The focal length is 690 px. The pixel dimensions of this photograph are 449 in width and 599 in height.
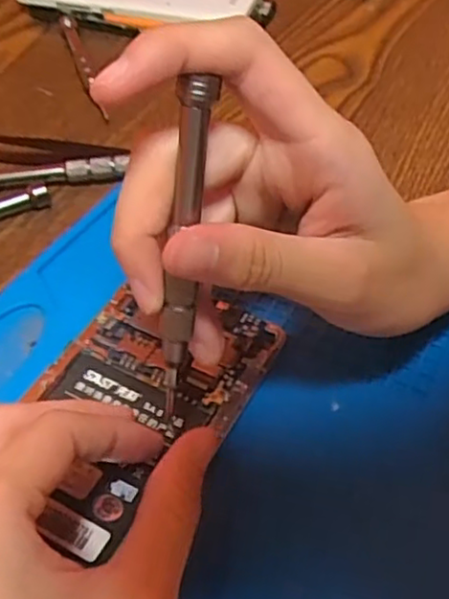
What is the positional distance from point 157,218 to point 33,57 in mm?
286

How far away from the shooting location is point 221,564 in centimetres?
21.1

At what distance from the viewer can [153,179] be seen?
188 mm

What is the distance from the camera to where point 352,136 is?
0.621 ft

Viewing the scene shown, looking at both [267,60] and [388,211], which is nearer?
[267,60]

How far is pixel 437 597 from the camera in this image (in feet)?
0.68

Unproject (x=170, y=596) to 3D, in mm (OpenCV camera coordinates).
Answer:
(-13, 74, 170)

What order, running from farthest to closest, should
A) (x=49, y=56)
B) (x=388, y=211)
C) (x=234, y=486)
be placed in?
(x=49, y=56), (x=234, y=486), (x=388, y=211)

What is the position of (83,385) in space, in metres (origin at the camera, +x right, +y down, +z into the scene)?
(-0.051, 0.032, 0.253)

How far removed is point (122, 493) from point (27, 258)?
5.03 inches

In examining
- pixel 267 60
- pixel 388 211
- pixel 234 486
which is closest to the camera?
pixel 267 60

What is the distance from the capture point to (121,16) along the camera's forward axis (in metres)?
0.44

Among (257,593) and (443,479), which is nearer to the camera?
(257,593)

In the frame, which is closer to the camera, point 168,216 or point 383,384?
point 168,216

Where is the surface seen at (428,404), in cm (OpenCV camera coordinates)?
(7.6, 3.9, 25.4)

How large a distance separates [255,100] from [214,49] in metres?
0.02

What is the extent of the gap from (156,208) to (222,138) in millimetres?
27

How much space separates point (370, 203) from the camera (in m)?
0.20

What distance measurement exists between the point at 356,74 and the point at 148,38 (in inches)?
10.74

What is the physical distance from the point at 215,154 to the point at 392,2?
35.0 centimetres

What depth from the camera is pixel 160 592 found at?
16.9 cm

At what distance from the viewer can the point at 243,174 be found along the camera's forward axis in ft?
0.66

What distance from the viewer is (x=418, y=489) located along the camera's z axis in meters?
0.23
